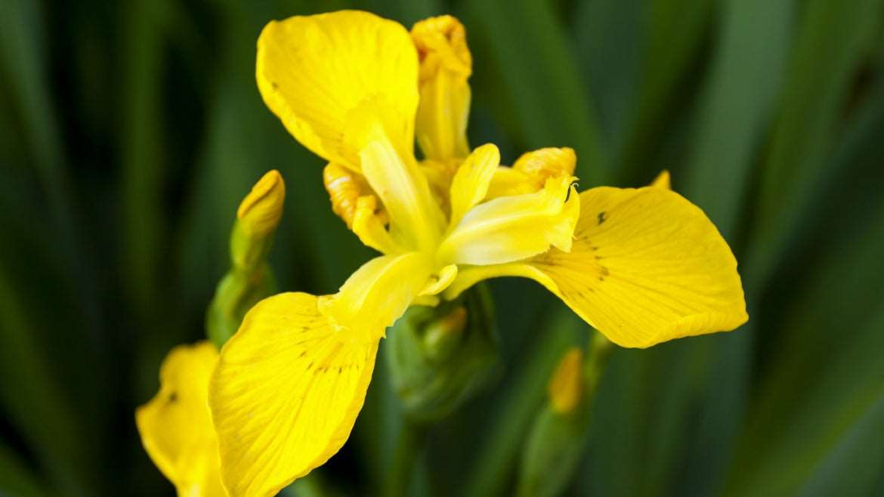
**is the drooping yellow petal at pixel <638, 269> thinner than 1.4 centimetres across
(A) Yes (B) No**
B

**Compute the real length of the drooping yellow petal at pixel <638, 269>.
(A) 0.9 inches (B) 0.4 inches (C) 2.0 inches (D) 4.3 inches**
C

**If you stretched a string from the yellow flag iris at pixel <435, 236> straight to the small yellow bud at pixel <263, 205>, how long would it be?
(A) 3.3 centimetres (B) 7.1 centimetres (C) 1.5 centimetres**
A

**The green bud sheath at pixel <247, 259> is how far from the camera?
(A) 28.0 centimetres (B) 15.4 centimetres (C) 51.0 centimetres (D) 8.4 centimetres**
A

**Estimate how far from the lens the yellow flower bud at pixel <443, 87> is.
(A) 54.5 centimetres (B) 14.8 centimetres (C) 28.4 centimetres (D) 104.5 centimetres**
C

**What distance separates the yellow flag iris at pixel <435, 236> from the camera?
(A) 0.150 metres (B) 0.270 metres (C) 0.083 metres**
B

